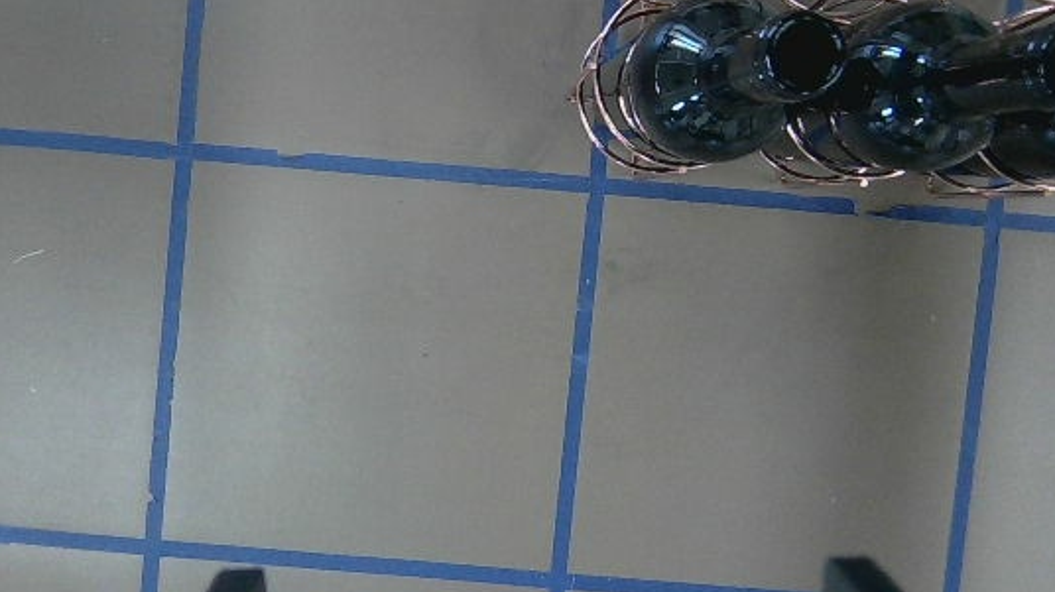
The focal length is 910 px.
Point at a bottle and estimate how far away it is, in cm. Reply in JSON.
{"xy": [713, 69], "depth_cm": 34.1}
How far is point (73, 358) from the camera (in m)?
0.541
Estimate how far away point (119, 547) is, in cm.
54.6
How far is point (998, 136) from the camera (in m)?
0.402
